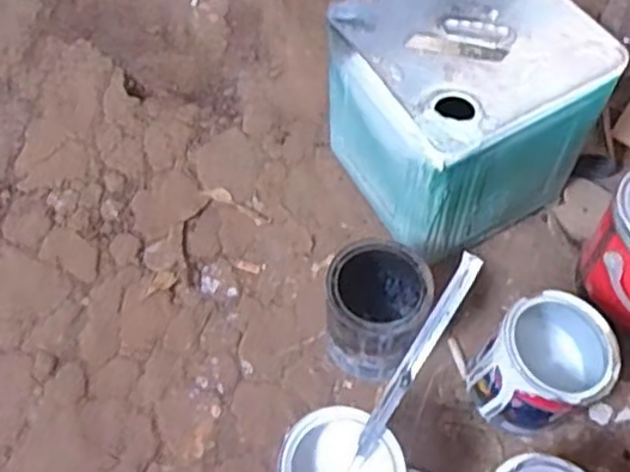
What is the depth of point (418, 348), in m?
0.592
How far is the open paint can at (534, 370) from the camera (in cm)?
71.8
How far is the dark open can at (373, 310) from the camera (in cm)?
76.5
